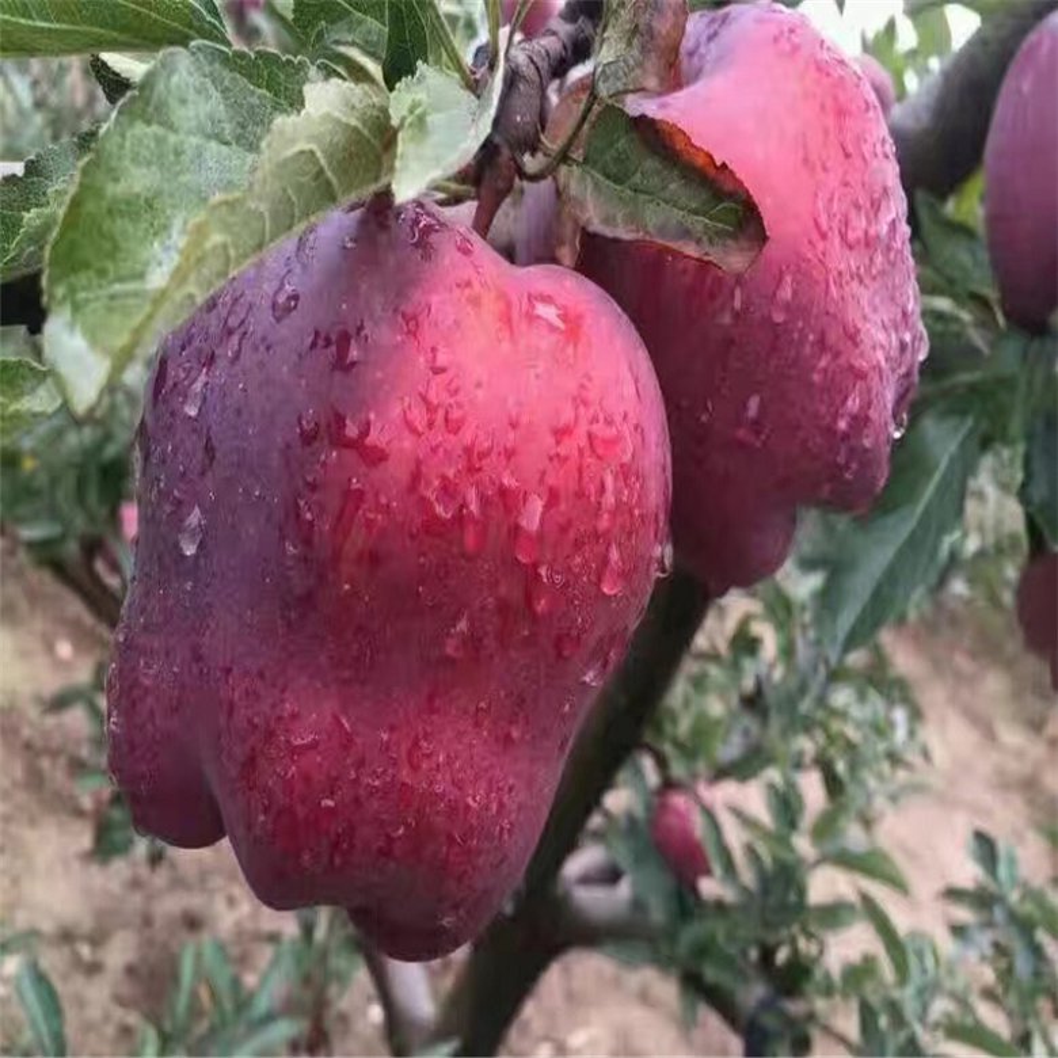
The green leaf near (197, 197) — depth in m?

0.307

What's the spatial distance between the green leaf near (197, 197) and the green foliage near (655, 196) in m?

0.072

